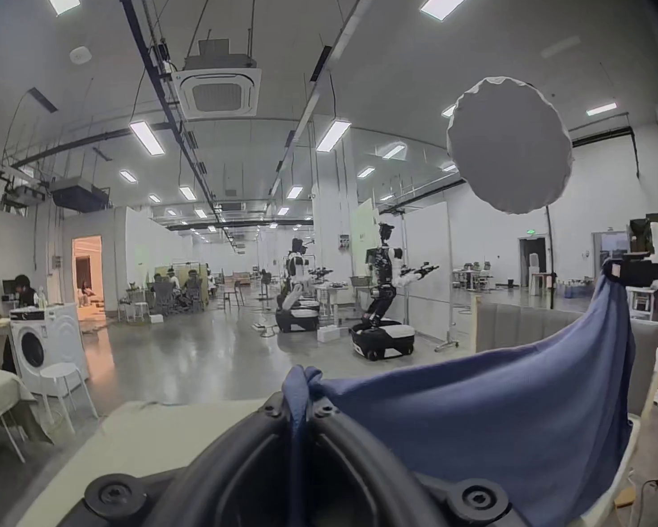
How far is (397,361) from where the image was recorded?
103.69 inches

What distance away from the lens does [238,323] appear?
493.8cm

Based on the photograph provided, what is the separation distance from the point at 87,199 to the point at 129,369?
203.58 inches

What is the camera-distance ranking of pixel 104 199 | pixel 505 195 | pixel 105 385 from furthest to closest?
pixel 104 199 > pixel 105 385 > pixel 505 195

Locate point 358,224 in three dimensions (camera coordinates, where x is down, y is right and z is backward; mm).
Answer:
(-698, 531, -4572)

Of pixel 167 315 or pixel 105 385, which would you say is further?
pixel 167 315

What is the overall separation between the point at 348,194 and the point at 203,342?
16.630ft

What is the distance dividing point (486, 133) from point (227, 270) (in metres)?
7.620

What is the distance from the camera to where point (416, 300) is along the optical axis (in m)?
3.567

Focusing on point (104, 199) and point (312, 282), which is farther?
point (104, 199)

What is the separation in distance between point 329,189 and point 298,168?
175.7cm

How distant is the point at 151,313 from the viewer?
542.9cm

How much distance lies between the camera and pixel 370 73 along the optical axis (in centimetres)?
448.3

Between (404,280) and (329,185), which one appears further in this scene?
(329,185)

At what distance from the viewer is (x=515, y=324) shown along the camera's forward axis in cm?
108.8

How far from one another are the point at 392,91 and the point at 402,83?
36.8cm

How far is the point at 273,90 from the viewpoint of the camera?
4975mm

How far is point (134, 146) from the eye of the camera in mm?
5601

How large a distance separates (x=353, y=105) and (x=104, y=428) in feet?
23.878

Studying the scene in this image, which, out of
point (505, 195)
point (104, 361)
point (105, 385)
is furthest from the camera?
point (104, 361)

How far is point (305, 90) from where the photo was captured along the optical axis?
5110mm

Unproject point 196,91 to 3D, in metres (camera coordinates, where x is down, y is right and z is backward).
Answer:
(-2.130, -1.511, -2.344)

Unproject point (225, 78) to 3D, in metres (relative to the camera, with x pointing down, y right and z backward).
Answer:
(-2.170, -1.104, -2.269)
